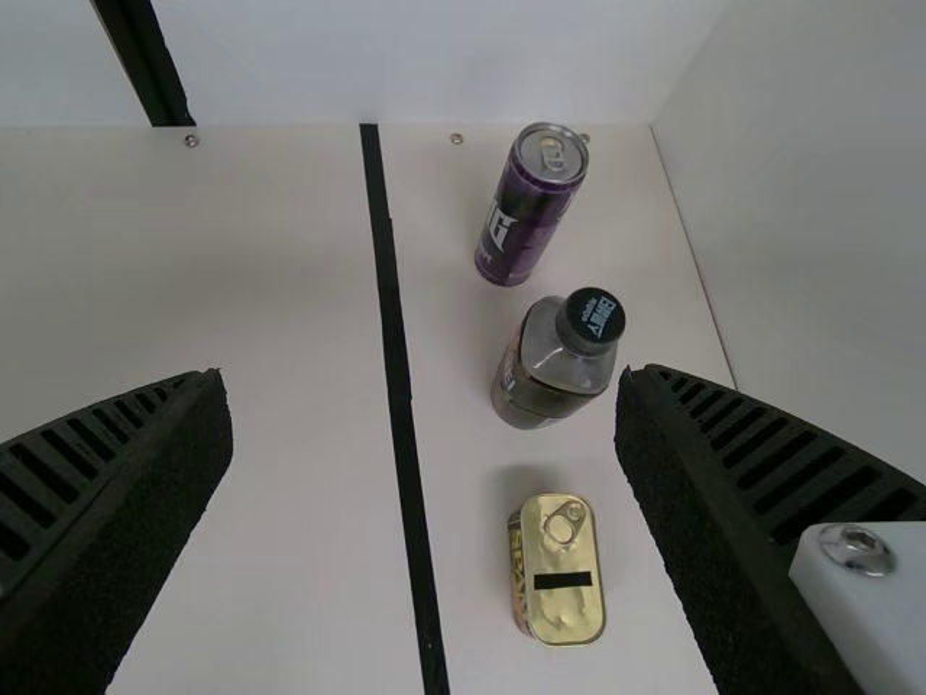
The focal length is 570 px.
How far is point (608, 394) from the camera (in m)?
0.508
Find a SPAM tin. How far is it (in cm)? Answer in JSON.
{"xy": [557, 579], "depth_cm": 39.7}
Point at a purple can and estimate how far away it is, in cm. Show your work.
Pixel: (525, 219)
Edges: (497, 194), (563, 216)
Size in pixels = sqrt((563 - 497)**2 + (216 - 194)**2) = 70 px
Actual size ~ 5.2 cm
Depth = focal length * actual size / size in pixels = 570 * 5.2 / 70 = 42.3 cm
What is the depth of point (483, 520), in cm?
44.8
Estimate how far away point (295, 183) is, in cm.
53.6
